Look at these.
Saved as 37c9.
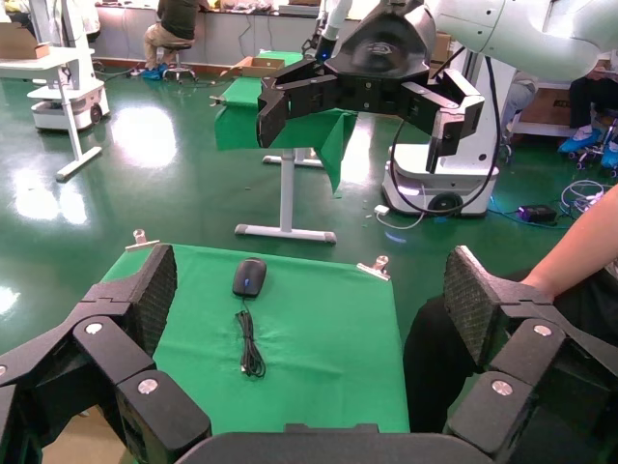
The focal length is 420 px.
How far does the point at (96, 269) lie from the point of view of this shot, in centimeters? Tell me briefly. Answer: Close to 204 centimeters.
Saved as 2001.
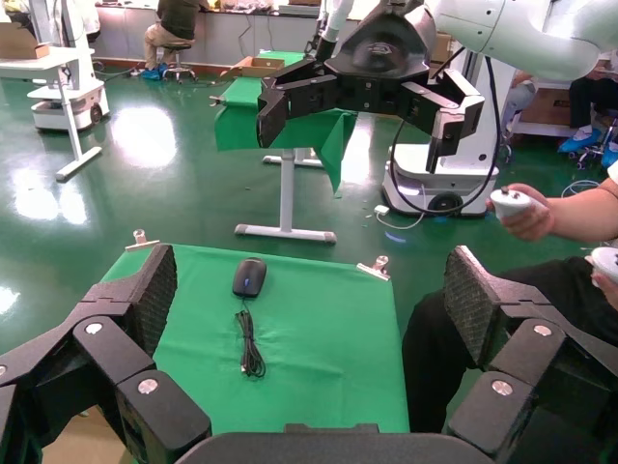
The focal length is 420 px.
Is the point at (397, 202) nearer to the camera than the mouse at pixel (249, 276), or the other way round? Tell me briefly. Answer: The mouse at pixel (249, 276) is closer to the camera.
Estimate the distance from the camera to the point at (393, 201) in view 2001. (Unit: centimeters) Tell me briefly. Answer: Estimated at 263 centimeters.
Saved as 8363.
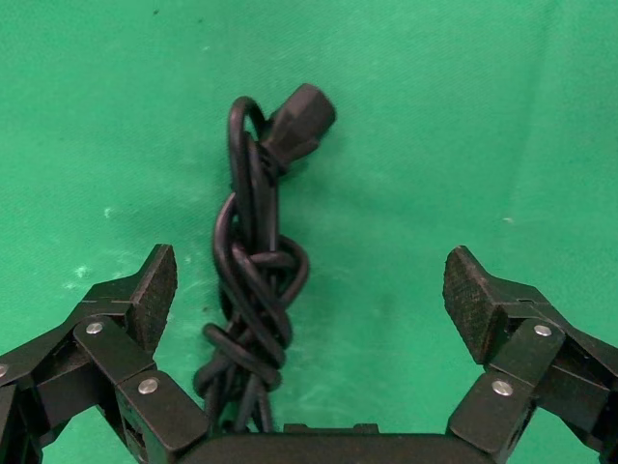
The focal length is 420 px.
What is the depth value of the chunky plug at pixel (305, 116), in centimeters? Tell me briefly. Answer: The chunky plug at pixel (305, 116) sits about 18 centimeters away.
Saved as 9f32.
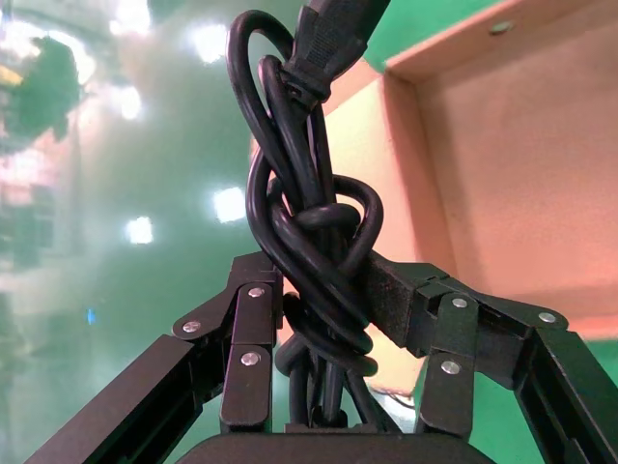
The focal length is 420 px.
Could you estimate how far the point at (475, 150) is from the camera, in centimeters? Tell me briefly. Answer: Close to 35 centimeters.
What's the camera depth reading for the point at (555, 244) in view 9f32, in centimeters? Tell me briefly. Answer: The point at (555, 244) in view 9f32 sits about 32 centimeters away.
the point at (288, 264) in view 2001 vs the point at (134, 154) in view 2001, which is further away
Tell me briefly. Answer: The point at (134, 154) in view 2001, I'd say.
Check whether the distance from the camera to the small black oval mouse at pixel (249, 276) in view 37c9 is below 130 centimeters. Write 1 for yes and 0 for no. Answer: 1
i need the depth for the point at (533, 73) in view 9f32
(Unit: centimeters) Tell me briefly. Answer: I'd say 32 centimeters.
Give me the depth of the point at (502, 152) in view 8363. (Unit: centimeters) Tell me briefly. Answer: It's 22 centimeters away.
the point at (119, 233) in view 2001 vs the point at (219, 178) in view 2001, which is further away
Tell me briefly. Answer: The point at (219, 178) in view 2001 is further away.
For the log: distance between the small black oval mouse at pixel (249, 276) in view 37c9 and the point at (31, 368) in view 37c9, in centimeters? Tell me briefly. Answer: My estimate is 77 centimeters.
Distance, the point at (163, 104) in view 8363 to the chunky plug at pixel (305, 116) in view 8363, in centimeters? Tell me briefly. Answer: They're about 7 centimeters apart.
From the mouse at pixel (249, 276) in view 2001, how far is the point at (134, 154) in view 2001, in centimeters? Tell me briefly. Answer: Roughly 274 centimeters.
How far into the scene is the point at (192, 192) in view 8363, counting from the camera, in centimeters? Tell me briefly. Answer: Somewhere near 20 centimeters.
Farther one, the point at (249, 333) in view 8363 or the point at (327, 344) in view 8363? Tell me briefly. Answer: The point at (327, 344) in view 8363 lies farther out.
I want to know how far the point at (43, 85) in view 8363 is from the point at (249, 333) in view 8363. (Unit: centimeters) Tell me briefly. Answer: Roughly 15 centimeters.
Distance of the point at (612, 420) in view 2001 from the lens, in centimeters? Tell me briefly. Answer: Somewhere near 10 centimeters.
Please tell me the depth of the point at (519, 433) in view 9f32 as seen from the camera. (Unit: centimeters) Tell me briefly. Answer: I'd estimate 33 centimeters.
